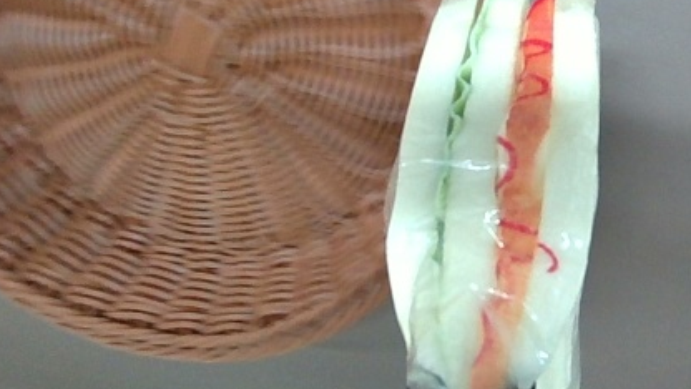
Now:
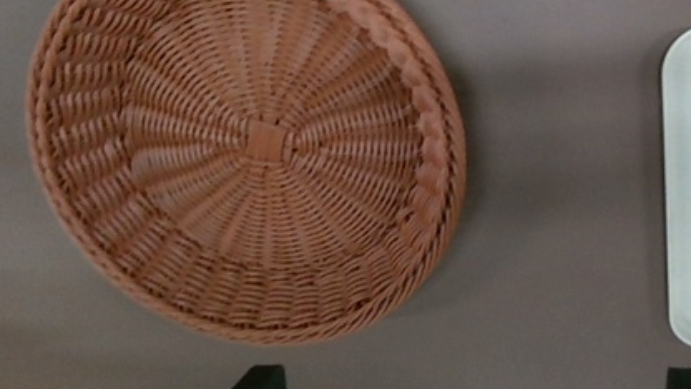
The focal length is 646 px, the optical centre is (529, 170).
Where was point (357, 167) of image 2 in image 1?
[320, 114]
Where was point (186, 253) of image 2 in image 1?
[39, 182]
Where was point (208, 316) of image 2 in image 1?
[37, 283]
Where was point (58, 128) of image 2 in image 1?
out of view
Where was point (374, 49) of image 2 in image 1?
out of view
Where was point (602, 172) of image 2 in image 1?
[674, 210]
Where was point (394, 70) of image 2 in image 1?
out of view
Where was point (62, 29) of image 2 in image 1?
out of view
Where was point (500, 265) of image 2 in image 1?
hidden
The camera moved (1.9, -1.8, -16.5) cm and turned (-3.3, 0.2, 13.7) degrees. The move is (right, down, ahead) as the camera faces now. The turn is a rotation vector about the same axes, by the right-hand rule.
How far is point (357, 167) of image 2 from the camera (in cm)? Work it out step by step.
Same point in image 1: (320, 114)
Lens distortion: small
With the camera's turn undone = (320, 114) rotated by (3.3, -0.2, -13.7) degrees = (305, 128)
Shift in x = 305 - 357 = -52 px
Pixels from centre = 305 - 529 = -224 px
Depth = (focal length * move right - pixels from centre * move ahead) / shift = (646 * 1.9 - (-224) * (-16.5)) / (-52) = (1227.4 - 3696) / (-52) = -2468.6 / (-52) = 47.5 cm
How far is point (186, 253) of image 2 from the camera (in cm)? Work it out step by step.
Same point in image 1: (39, 182)
Lens distortion: small
With the camera's turn undone = (39, 182) rotated by (3.3, -0.2, -13.7) degrees = (50, 261)
Shift in x = 50 - 186 = -136 px
Pixels from centre = 50 - 529 = -479 px
Depth = (focal length * move right - pixels from centre * move ahead) / shift = (646 * 1.9 - (-479) * (-16.5)) / (-136) = (1227.4 - 7903.5) / (-136) = -6676.1 / (-136) = 49.1 cm
